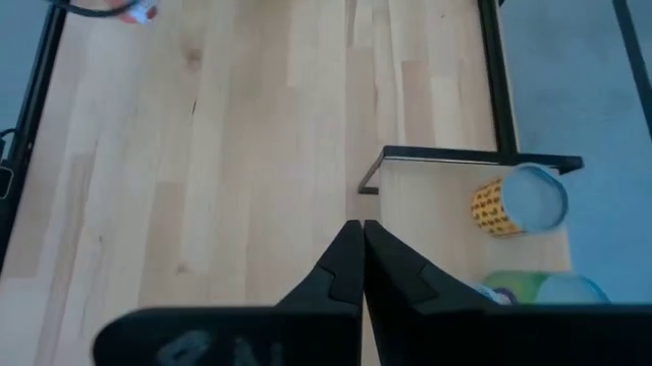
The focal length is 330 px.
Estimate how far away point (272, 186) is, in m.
0.490
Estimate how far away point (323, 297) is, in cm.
5.9
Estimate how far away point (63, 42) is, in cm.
54.0
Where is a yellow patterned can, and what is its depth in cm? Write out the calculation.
Pixel: (520, 203)
Opposite edges: (513, 167), (523, 233)
Span in the image = √((523 - 513)² + (233 - 167)²) = 67 px
Actual span ≈ 5.8 cm
Distance from the camera = focal length · actual span / span in the image = 330 · 5.8 / 67 = 28.6 cm
